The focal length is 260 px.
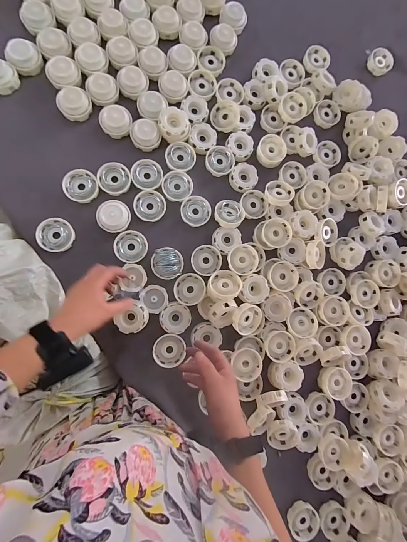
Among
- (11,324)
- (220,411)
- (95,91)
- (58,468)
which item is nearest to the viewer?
(58,468)

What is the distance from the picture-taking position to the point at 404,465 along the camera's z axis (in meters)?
0.60

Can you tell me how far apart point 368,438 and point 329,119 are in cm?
76.7

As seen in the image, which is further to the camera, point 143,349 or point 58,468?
point 143,349

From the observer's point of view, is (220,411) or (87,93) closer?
(220,411)

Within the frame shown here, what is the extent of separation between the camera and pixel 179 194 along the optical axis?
0.57 m

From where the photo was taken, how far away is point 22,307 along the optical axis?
1.558 ft

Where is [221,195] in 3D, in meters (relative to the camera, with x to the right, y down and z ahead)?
(0.042, -0.177, 0.595)

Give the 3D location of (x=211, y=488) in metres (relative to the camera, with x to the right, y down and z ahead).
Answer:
(0.008, 0.204, 0.256)

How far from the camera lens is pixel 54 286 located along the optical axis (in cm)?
51.3

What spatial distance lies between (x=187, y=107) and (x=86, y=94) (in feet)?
0.70

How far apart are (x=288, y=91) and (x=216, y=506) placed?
2.507 feet

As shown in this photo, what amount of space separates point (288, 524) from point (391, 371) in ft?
1.28

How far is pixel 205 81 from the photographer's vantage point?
23.17 inches

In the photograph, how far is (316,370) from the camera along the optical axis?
605 mm

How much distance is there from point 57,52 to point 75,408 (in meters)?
0.73

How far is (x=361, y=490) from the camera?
0.58 meters

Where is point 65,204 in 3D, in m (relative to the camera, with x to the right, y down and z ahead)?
(-0.292, -0.142, 0.550)

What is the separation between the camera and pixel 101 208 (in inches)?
20.50

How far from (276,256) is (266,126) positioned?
0.32m

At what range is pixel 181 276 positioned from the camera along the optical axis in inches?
22.14

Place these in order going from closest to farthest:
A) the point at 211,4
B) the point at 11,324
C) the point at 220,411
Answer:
1. the point at 220,411
2. the point at 11,324
3. the point at 211,4
